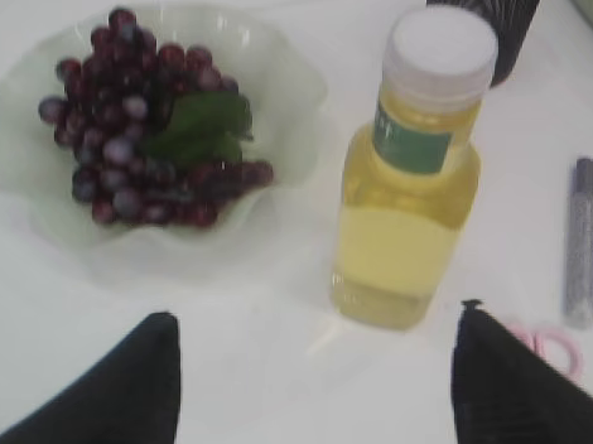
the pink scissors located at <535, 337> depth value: 36.9 centimeters
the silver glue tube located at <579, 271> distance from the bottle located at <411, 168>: 19.3 centimeters
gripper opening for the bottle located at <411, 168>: 5.7 centimeters
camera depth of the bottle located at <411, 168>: 25.3 centimeters
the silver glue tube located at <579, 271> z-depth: 38.6 centimeters
